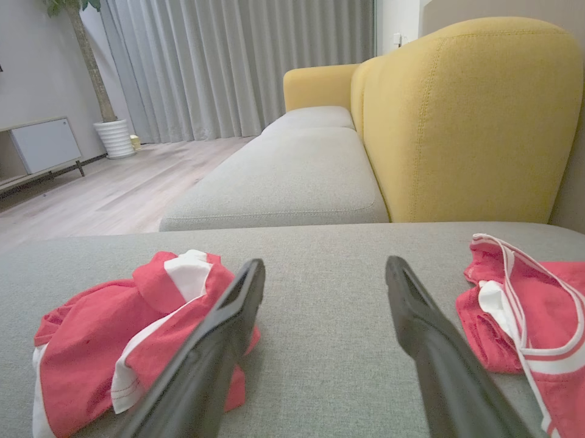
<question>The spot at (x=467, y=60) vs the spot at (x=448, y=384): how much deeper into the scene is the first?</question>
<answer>424 mm more distance.</answer>
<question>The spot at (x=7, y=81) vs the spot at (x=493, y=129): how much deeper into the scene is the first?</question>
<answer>2021 mm more distance.</answer>
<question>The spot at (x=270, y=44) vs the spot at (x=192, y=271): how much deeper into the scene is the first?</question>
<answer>3258 mm more distance.</answer>
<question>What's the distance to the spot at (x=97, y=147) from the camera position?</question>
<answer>Around 3371 mm.</answer>
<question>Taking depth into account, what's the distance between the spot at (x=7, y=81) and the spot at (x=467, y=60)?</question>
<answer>It comes to 3342 mm.</answer>
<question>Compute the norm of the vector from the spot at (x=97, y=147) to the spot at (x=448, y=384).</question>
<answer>~3985 mm</answer>
